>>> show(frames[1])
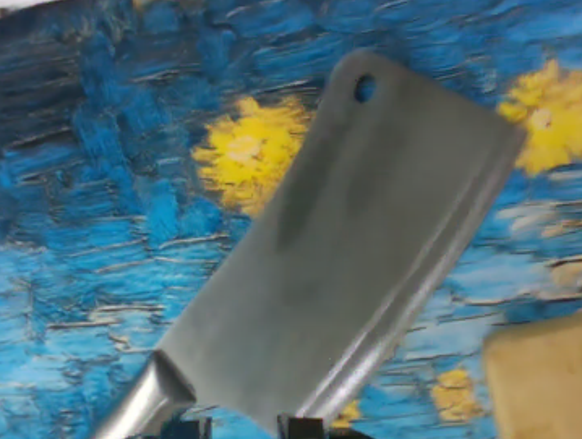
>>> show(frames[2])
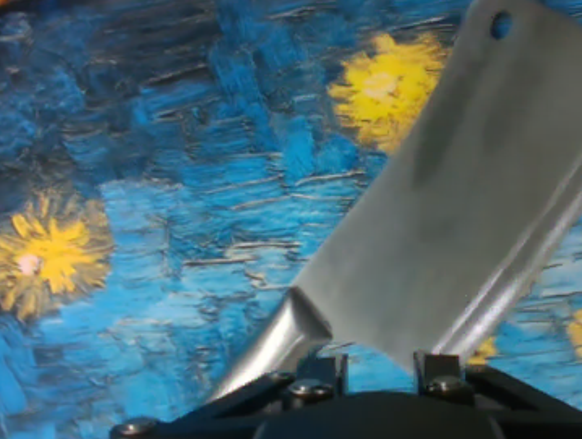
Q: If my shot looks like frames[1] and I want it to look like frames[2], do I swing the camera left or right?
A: Left.
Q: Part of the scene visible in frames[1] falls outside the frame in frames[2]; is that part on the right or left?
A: Right.
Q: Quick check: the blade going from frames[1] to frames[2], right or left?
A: Right.
